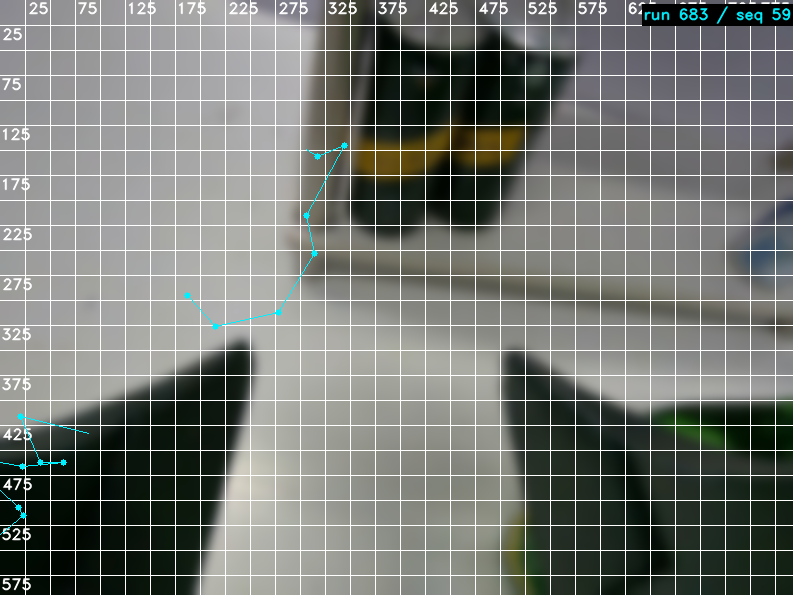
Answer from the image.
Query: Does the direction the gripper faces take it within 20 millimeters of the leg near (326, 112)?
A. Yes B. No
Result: B
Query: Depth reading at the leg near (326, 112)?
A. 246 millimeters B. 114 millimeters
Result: A
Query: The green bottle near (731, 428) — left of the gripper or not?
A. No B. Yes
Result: A
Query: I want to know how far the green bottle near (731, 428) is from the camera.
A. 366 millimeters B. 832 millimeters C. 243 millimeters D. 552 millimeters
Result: C
